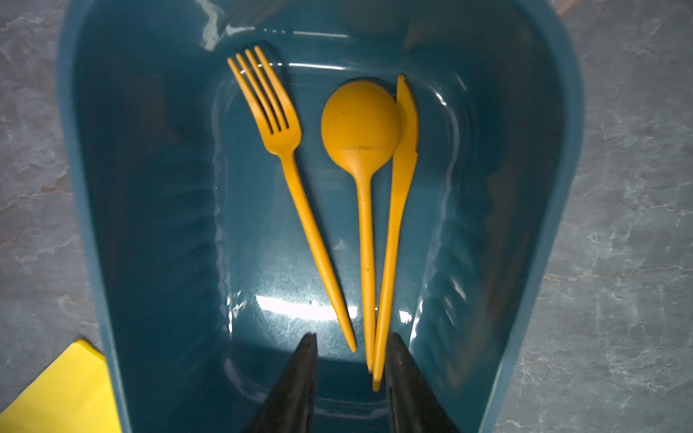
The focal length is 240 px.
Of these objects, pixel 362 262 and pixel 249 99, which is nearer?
pixel 249 99

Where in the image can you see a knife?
[401,179]

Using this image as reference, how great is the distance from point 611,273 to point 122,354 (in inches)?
10.41

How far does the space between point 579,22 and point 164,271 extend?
235mm

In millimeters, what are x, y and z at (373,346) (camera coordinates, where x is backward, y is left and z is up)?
(-163, -15, -87)

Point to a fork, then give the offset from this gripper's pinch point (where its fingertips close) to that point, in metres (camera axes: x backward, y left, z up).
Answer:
[300, 195], offset (-0.044, 0.028, 0.057)

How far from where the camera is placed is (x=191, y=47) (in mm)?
99

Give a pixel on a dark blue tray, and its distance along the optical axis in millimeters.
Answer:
[150,224], 110 millimeters

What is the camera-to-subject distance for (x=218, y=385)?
168 mm

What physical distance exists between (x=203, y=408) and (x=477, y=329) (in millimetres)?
173

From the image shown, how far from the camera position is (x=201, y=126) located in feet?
0.42

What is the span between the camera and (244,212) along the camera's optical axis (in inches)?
5.92

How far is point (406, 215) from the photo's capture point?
0.469ft

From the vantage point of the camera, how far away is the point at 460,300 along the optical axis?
0.402 ft

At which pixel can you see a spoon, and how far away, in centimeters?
(360, 123), 11.7 centimeters

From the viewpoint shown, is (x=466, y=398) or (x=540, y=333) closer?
(x=466, y=398)

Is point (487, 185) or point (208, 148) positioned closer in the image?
point (487, 185)

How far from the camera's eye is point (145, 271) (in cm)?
11.1

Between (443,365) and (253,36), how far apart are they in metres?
0.18

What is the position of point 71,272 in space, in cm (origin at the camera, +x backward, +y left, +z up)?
(-17.8, 20.5, -4.4)

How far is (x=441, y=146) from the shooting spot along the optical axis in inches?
5.15
